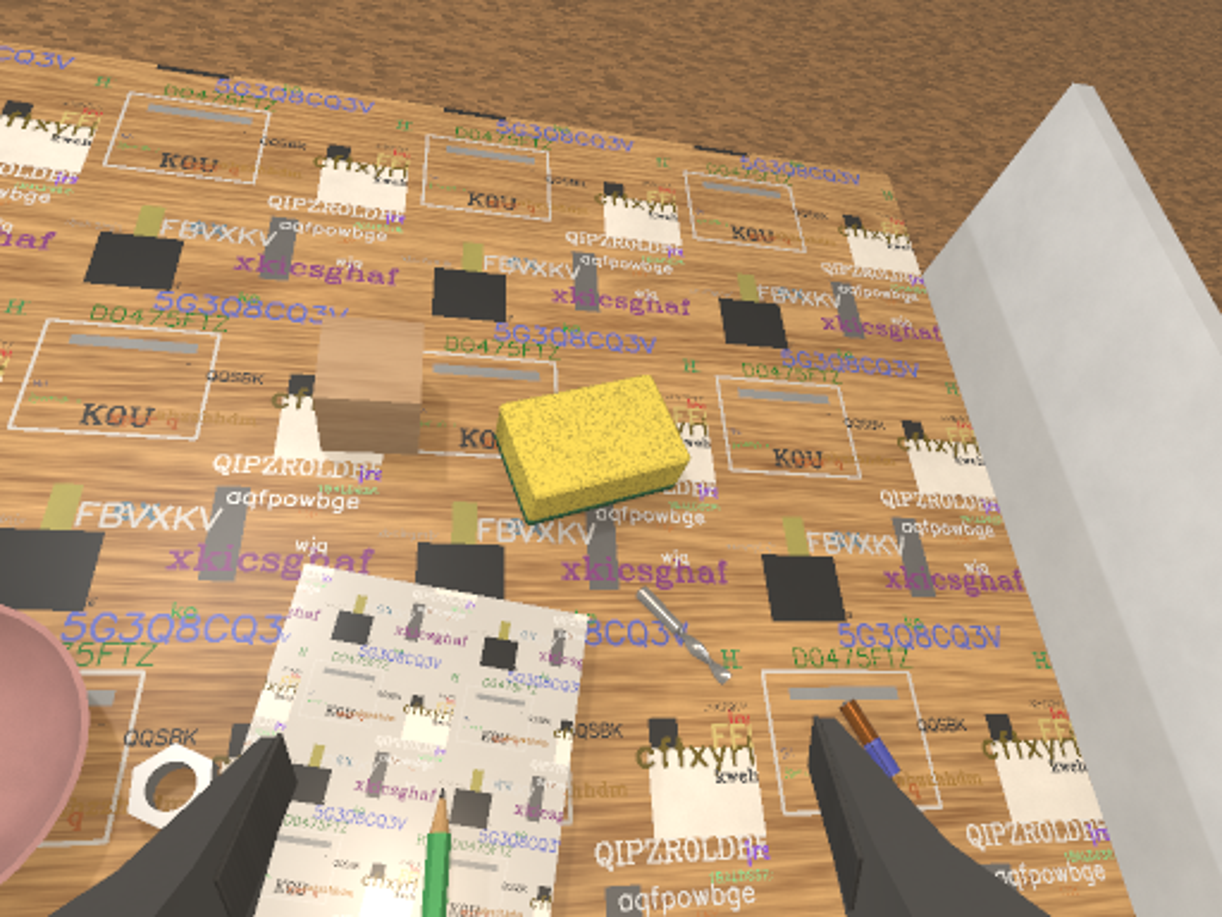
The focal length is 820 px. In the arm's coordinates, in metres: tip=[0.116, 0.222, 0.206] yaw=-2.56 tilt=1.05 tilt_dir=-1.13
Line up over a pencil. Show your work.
Pencil: pixel (437, 863)
Where the gripper would land, going straight down: (445, 882)
Gap right in the picture ~ -0.004 m
Gap up in the picture ~ 0.006 m
Picture right, in the arm's axes = (cos(yaw), sin(yaw)) = (cos(-2.56), sin(-2.56)) = (-0.836, -0.549)
Picture up, in the arm's axes = (-sin(yaw), cos(yaw)) = (0.549, -0.836)
Move = gap right * picture right + gap up * picture up = -0.004 * (-0.836, -0.549) + 0.006 * (0.549, -0.836) = (0.007, -0.003) m
Goal = tip + move = (0.116, 0.222) + (0.007, -0.003) = (0.123, 0.219) m
Distance to move = sqrt(0.007**2 + (-0.003)**2) = 0.008 m
Lined up to begin with (within 0.02 m)? 0.008 < 0.02, so yes
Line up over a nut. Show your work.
Nut: pixel (153, 777)
Where the gripper would land, going straight down: (445, 882)
Gap right in the picture ~ -0.131 m
Gap up in the picture ~ 0.044 m
Picture right, in the arm's axes = (cos(yaw), sin(yaw)) = (cos(-2.56), sin(-2.56)) = (-0.836, -0.549)
Picture up, in the arm's axes = (-sin(yaw), cos(yaw)) = (0.549, -0.836)
Move = gap right * picture right + gap up * picture up = -0.131 * (-0.836, -0.549) + 0.044 * (0.549, -0.836) = (0.134, 0.035) m
Goal = tip + move = (0.116, 0.222) + (0.134, 0.035) = (0.250, 0.257) m
Distance to move = sqrt(0.134**2 + 0.035**2) = 0.138 m
Lined up to begin with (within 0.02 m)? 0.138 >= 0.02, so no
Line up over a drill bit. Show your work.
Drill bit: pixel (676, 629)
Where the gripper would land, going straight down: (445, 882)
Gap right in the picture ~ 0.120 m
Gap up in the picture ~ 0.127 m
Picture right, in the arm's axes = (cos(yaw), sin(yaw)) = (cos(-2.56), sin(-2.56)) = (-0.836, -0.549)
Picture up, in the arm's axes = (-sin(yaw), cos(yaw)) = (0.549, -0.836)
Move = gap right * picture right + gap up * picture up = 0.120 * (-0.836, -0.549) + 0.127 * (0.549, -0.836) = (-0.031, -0.172) m
Goal = tip + move = (0.116, 0.222) + (-0.031, -0.172) = (0.085, 0.050) m
Distance to move = sqrt((-0.031)**2 + (-0.172)**2) = 0.175 m
Lined up to begin with (within 0.02 m)? 0.175 >= 0.02, so no
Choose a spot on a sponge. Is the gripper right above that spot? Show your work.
Sponge: pixel (588, 447)
Where the gripper would land, going straight down: (445, 882)
Gap right in the picture ~ 0.065 m
Gap up in the picture ~ 0.223 m
Picture right, in the arm's axes = (cos(yaw), sin(yaw)) = (cos(-2.56), sin(-2.56)) = (-0.836, -0.549)
Picture up, in the arm's axes = (-sin(yaw), cos(yaw)) = (0.549, -0.836)
Move = gap right * picture right + gap up * picture up = 0.065 * (-0.836, -0.549) + 0.223 * (0.549, -0.836) = (0.068, -0.222) m
Goal = tip + move = (0.116, 0.222) + (0.068, -0.222) = (0.184, 0.000) m
Distance to move = sqrt(0.068**2 + (-0.222)**2) = 0.232 m
Lined up (within 0.02 m)? 0.232 >= 0.02, so no
